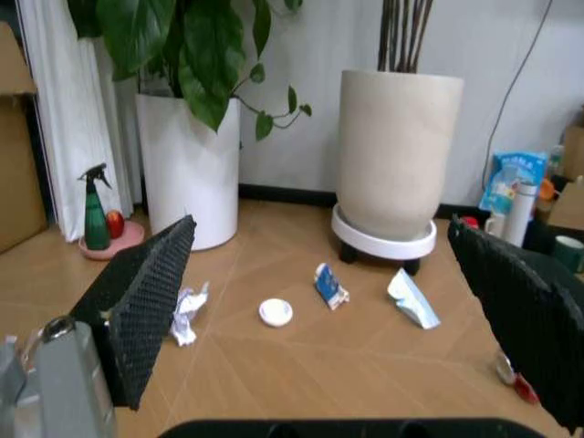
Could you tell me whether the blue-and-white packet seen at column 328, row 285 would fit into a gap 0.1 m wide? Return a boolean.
True

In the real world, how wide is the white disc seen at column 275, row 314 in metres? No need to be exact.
~0.10 m

